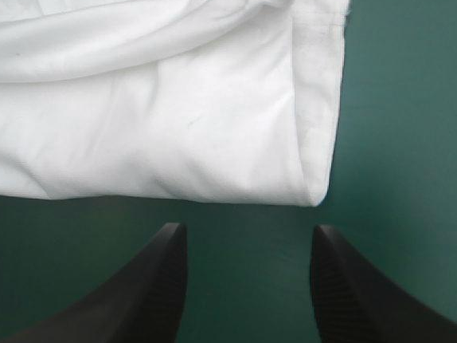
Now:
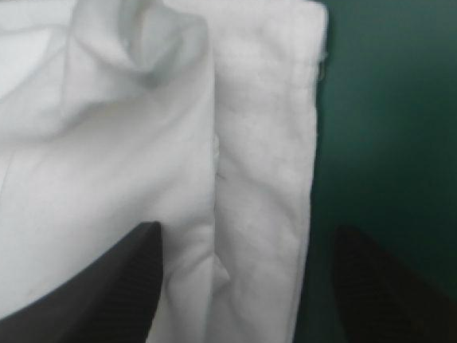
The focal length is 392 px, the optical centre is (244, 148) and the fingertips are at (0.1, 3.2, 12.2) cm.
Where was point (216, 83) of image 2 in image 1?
[292, 23]
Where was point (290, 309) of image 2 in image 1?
[329, 150]
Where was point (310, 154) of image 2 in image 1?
[340, 63]
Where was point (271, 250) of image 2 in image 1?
[316, 122]
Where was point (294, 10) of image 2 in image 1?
out of view
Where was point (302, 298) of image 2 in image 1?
[334, 147]
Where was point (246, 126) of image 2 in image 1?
[303, 52]
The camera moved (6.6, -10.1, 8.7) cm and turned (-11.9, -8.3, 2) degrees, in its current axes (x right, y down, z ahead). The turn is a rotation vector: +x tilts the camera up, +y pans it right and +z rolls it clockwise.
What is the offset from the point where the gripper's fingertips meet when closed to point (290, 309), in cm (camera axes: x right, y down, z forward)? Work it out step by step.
Match in image 1: (329, 150)
Lens distortion: small
With the camera's turn undone = (329, 150) rotated by (11.9, 8.3, -2) degrees = (392, 61)
Parallax in y = 61 − 309 = -248 px
Pixels from centre = 61 − 148 = -87 px
Depth = (focal length × move down − pixels from centre × move ahead) / parallax = (392 × (-10.1) − (-87) × 8.7) / (-248) = (-3959.2 − (-756.9)) / (-248) = -3202.3 / (-248) = 12.9 cm
Right of the camera = (x − centre x) × depth / focal length = (290 − 244) × 12.9 / 392 = 1.5 cm
Down from the camera = (y − centre y) × depth / focal length = (309 − 148) × 12.9 / 392 = 5.3 cm
From the fingertips = (right, down, depth) − fingertips = (1.5, 5.3, 12.9) − (0.1, 3.2, 12.2) = (1.4, 2.1, 0.7) cm
Between the fingers? no
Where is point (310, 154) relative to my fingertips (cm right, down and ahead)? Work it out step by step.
Match in image 1: (340, 63)
Lens distortion: small
With the camera's turn undone = (340, 63) rotated by (11.9, 8.3, -2) degrees = (408, -39)
Parallax in y = -39 − 154 = -193 px
Pixels from centre = -39 − 148 = -187 px
Depth = (focal length × move down − pixels from centre × move ahead) / parallax = (392 × (-10.1) − (-187) × 8.7) / (-193) = (-3959.2 − (-1626.9)) / (-193) = -2332.3 / (-193) = 12.1 cm
Right of the camera = (x − centre x) × depth / focal length = (310 − 244) × 12.1 / 392 = 2.0 cm
Down from the camera = (y − centre y) × depth / focal length = (154 − 148) × 12.1 / 392 = 0.2 cm
From the fingertips = (right, down, depth) − fingertips = (2.0, 0.2, 12.1) − (0.1, 3.2, 12.2) = (1.9, -3.0, -0.1) cm
Between the fingers? no
